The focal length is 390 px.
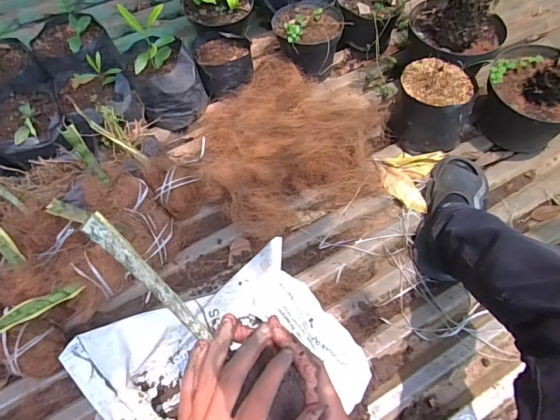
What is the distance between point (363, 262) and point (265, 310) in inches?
8.86

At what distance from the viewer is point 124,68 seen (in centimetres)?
85.4

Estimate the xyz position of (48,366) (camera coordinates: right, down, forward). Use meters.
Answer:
(-0.380, 0.257, 0.677)

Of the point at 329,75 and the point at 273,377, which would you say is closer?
the point at 273,377

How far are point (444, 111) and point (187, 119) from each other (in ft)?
1.847

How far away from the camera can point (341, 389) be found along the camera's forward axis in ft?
2.118

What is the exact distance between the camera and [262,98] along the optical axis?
88.3 cm

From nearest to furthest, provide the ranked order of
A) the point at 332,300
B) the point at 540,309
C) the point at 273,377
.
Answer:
the point at 273,377 → the point at 540,309 → the point at 332,300

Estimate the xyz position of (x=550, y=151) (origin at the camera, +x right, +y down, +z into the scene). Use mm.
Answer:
(638, -138, 898)

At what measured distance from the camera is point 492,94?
81.1 centimetres

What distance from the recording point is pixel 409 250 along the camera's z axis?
2.573 feet

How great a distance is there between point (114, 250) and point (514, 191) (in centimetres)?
84.9

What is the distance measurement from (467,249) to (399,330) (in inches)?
8.49

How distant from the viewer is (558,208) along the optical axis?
2.666 feet

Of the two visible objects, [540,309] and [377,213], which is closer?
[540,309]

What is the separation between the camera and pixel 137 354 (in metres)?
0.674

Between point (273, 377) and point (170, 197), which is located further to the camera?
point (170, 197)

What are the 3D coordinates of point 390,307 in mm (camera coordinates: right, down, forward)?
(210, 184, 742)

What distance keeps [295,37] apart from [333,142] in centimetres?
26.3

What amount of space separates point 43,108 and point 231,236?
1.540ft

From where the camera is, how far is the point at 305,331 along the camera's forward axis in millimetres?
661

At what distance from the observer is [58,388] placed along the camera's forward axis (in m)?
0.703

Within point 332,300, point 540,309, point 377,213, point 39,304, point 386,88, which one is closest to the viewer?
point 540,309
